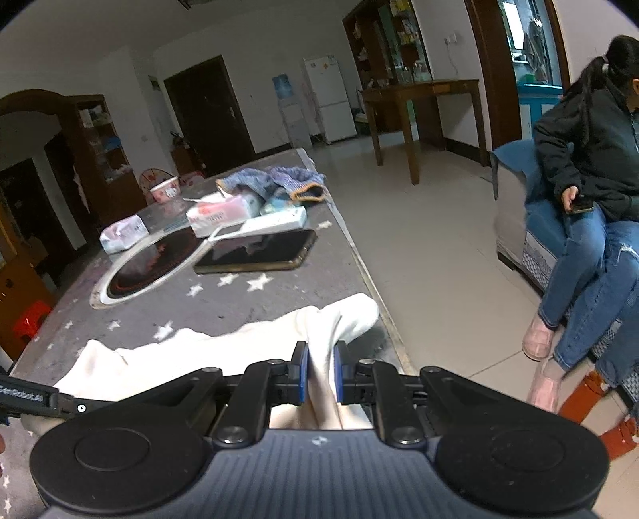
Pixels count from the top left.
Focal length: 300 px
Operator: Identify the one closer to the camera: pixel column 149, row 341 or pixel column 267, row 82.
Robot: pixel column 149, row 341
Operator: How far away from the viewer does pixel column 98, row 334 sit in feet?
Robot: 1.1
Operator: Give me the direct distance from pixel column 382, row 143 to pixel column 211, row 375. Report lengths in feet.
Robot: 12.6
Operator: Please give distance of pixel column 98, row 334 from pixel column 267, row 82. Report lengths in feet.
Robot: 15.7
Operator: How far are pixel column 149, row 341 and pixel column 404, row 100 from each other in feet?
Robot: 7.1
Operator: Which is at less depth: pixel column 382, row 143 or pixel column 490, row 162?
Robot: pixel column 490, row 162
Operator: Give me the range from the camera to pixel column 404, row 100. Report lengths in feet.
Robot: 5.9
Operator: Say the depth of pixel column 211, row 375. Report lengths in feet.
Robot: 0.3
